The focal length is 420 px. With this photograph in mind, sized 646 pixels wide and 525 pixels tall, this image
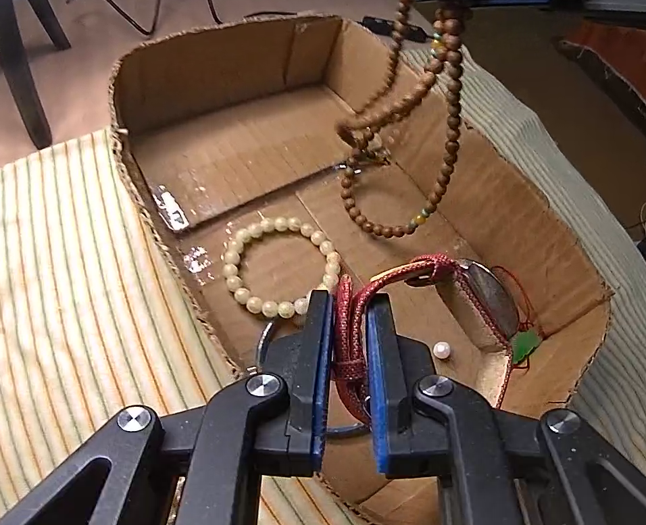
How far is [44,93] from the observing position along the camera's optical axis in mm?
244

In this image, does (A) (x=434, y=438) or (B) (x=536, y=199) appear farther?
(B) (x=536, y=199)

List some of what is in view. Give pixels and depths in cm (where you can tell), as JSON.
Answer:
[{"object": "green pendant", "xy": [526, 347], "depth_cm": 21.8}, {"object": "open cardboard box", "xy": [210, 57], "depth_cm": 22.2}, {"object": "watch", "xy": [484, 296]}, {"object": "loose pearl", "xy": [441, 351]}, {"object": "cream bead bracelet", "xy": [278, 266]}, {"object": "wooden beads", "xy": [453, 111]}]

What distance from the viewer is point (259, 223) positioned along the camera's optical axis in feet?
0.728

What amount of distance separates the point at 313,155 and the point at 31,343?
0.649 ft

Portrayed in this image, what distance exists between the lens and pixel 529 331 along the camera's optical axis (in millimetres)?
223

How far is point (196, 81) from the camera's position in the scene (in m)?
0.230

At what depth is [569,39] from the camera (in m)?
1.203

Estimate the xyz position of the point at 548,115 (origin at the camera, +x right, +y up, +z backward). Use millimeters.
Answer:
(644, 403, -1006)

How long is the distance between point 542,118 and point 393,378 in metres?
1.150

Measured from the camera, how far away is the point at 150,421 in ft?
0.236

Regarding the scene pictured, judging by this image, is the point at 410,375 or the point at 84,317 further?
the point at 84,317

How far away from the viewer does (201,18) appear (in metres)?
0.320

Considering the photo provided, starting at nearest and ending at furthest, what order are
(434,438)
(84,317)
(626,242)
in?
(434,438) < (84,317) < (626,242)

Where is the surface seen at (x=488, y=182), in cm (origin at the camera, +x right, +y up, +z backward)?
(9.6, 4.5, -22.5)

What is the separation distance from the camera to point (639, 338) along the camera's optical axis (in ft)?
0.844

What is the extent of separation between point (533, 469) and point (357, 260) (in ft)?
0.555

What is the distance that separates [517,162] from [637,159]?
113.5 cm
